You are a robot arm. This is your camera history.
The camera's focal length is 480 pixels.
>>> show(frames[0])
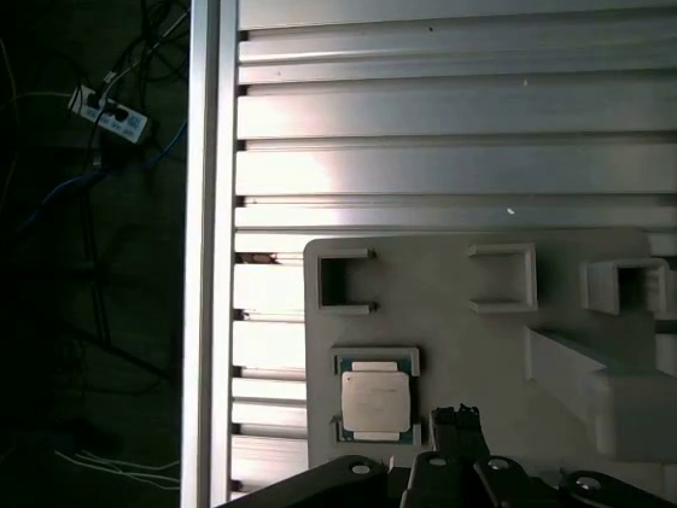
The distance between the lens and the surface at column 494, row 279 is 30.1 cm.
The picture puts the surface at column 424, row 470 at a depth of 10.7 cm.
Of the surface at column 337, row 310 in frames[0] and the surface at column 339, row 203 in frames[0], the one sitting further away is the surface at column 339, row 203 in frames[0].
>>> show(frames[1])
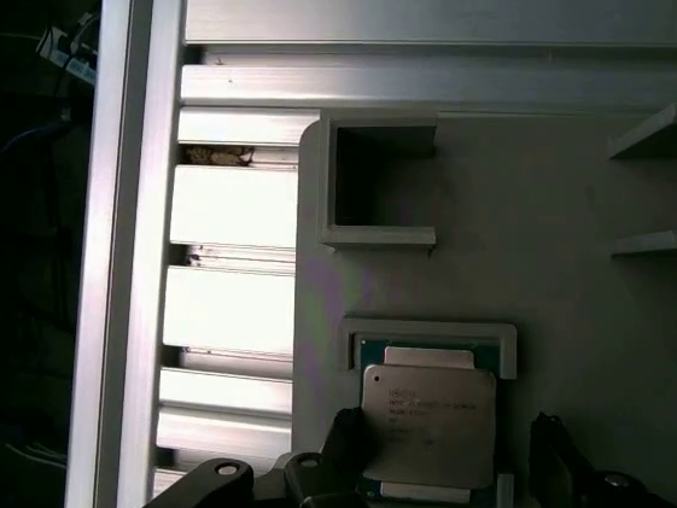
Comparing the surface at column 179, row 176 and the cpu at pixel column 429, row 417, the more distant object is the surface at column 179, row 176.
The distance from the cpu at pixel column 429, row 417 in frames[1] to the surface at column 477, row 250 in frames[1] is 5.8 cm.
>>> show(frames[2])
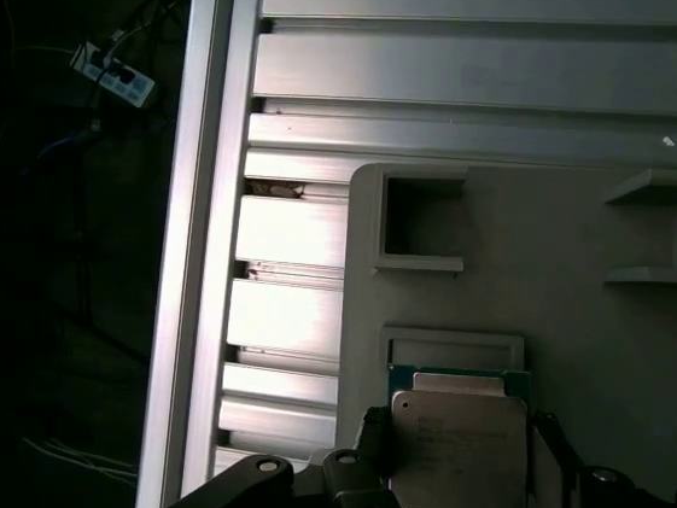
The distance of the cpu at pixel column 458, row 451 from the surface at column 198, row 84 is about 19.9 cm.
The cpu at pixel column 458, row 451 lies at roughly 14.7 cm from the camera.
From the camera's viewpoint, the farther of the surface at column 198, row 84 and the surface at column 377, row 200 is the surface at column 198, row 84.
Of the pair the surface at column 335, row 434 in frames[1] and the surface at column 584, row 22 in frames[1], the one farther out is the surface at column 584, row 22 in frames[1].
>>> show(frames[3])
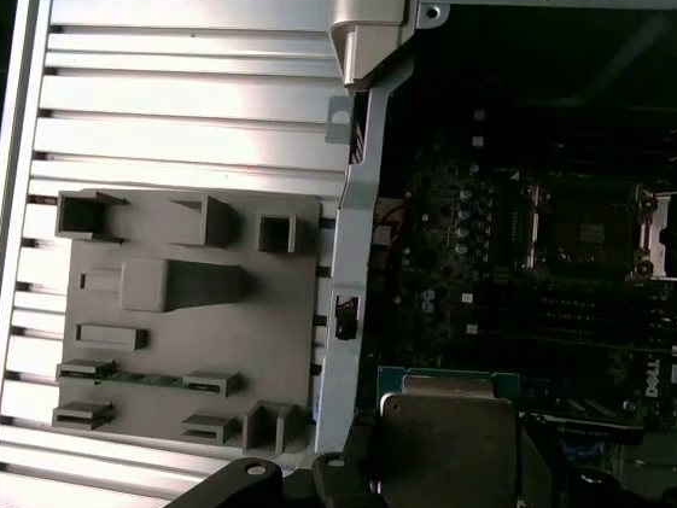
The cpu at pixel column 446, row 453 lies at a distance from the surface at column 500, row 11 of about 19.9 cm.
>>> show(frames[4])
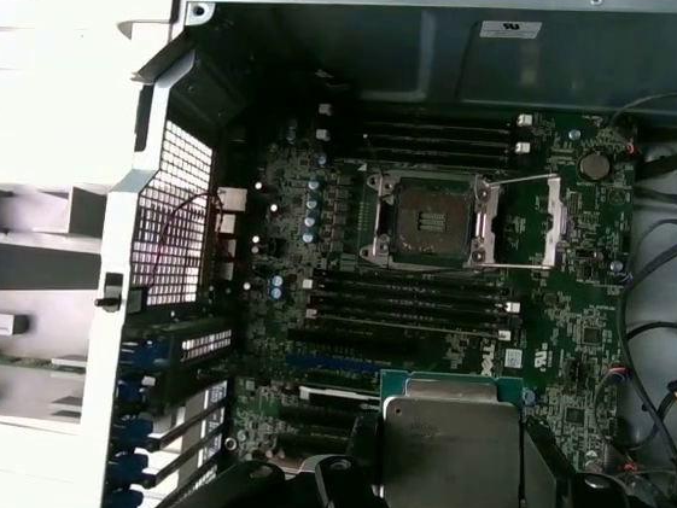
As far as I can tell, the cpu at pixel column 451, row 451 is 14.2 cm from the camera.
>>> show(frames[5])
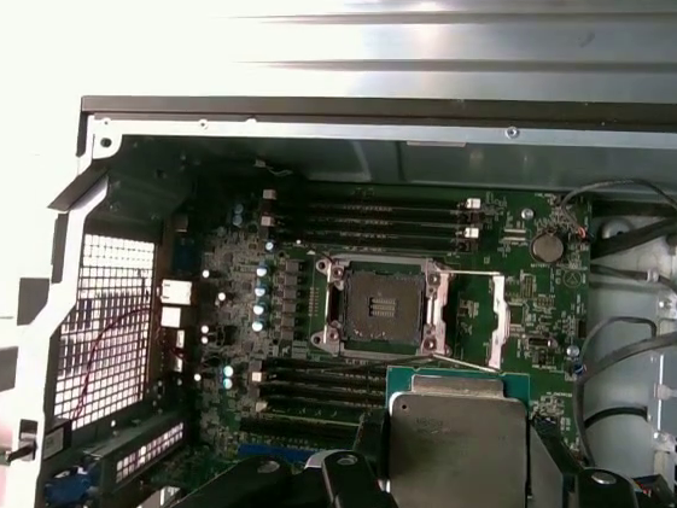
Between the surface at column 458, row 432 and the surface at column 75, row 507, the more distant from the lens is the surface at column 75, row 507.
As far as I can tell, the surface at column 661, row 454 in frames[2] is 18.7 cm from the camera.
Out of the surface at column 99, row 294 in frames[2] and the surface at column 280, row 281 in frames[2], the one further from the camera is the surface at column 99, row 294 in frames[2].
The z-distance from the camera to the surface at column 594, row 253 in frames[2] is 19.5 cm.
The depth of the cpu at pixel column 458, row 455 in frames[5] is 14.5 cm.
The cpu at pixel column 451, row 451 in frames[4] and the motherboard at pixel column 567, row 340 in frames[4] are 24.1 cm apart.
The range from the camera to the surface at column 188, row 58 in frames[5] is 40.5 cm.
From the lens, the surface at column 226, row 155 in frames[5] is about 31.2 cm away.
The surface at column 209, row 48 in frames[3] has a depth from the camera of 41.4 cm.
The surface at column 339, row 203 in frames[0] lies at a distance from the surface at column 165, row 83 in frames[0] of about 108.1 cm.
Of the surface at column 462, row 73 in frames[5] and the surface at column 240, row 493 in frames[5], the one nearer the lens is the surface at column 240, row 493 in frames[5].
